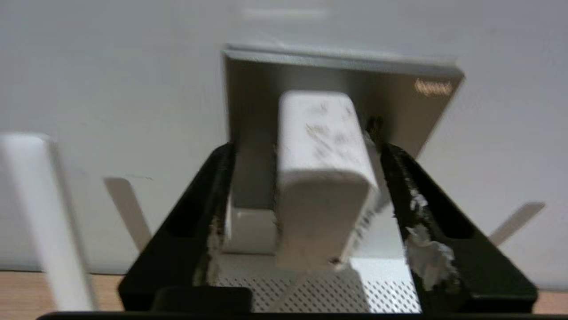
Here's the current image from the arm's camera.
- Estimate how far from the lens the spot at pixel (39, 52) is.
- Approx. 11cm
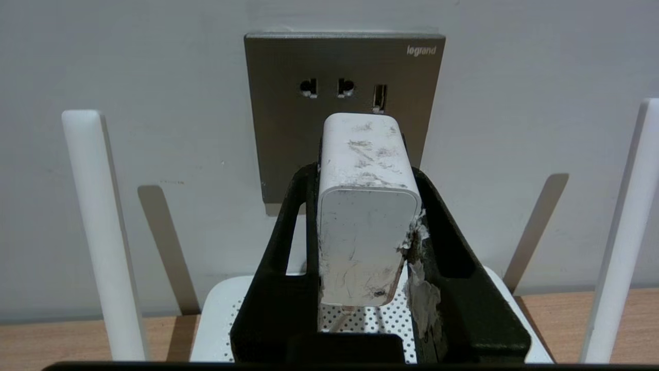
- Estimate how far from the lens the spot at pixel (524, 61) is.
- Approx. 17cm
